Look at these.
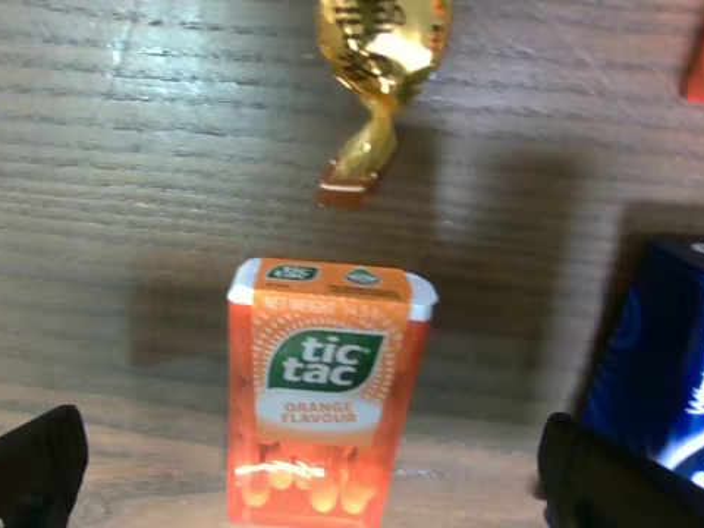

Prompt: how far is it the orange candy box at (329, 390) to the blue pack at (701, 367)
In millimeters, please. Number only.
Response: 65

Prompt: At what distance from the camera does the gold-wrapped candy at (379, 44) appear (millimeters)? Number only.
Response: 74

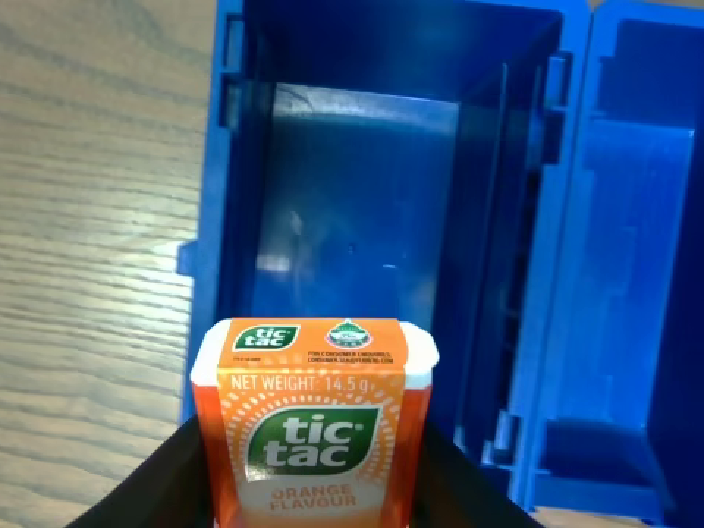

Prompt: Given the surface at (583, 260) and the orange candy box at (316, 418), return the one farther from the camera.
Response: surface at (583, 260)

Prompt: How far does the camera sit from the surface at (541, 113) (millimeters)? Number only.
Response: 136

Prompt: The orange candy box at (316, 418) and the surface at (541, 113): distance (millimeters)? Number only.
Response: 107

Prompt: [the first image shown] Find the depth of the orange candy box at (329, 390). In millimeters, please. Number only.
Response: 89

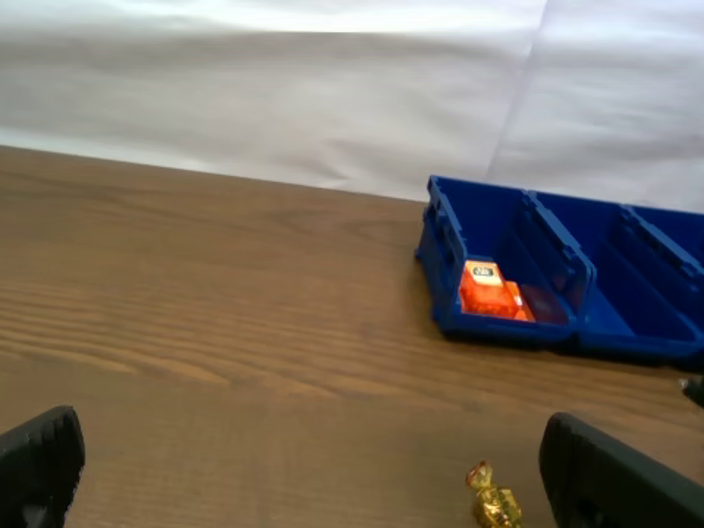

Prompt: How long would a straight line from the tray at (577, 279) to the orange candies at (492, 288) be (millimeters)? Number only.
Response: 63

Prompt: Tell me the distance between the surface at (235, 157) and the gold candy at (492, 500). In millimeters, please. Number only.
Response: 468

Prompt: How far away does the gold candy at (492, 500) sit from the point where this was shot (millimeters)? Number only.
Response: 269

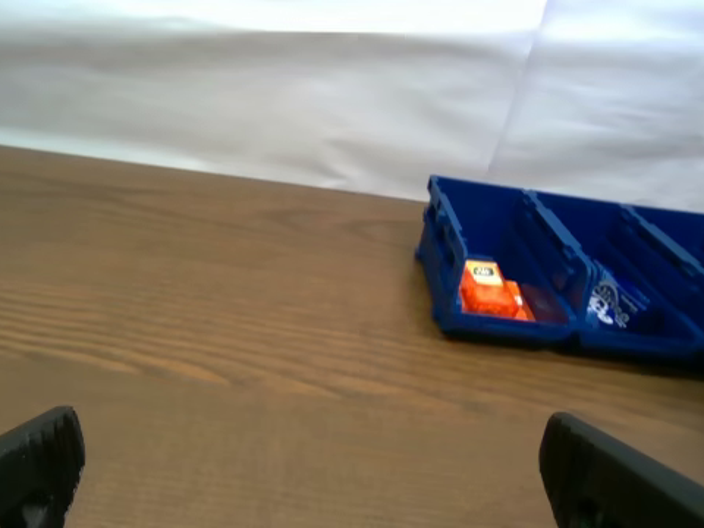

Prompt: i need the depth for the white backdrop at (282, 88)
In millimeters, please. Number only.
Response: 542

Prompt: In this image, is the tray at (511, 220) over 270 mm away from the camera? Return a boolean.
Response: True

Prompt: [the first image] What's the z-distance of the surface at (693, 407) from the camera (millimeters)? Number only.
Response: 90

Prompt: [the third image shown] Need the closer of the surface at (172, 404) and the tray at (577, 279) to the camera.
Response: surface at (172, 404)

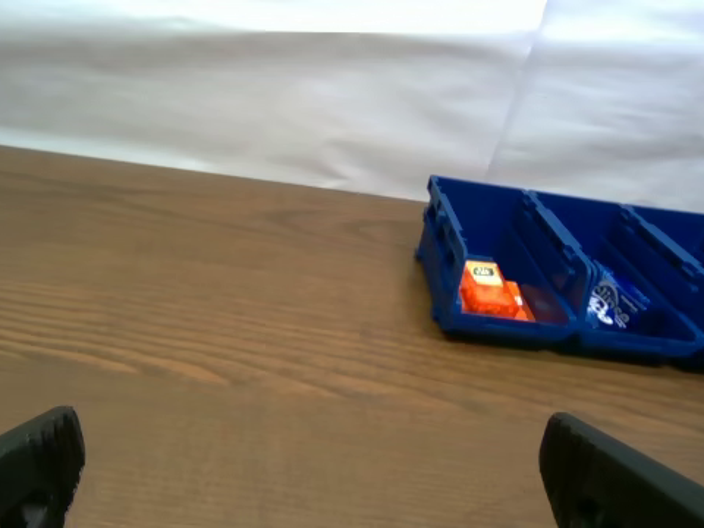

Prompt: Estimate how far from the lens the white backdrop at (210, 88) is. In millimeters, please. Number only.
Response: 541

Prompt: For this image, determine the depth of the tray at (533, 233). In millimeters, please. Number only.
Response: 445

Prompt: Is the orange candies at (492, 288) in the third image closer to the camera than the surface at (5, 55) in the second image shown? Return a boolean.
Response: False

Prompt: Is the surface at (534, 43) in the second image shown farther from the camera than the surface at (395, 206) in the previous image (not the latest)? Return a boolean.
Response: False

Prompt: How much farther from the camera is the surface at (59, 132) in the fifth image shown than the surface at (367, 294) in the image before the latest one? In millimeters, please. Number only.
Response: 128

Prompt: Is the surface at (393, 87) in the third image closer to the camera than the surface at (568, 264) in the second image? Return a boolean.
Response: False

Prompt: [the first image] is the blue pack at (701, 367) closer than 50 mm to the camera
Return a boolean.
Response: False

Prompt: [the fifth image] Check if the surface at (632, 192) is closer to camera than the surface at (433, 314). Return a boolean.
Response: False

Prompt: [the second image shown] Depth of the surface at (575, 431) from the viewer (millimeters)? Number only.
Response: 228

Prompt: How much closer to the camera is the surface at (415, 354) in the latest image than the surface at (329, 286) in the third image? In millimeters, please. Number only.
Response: 57

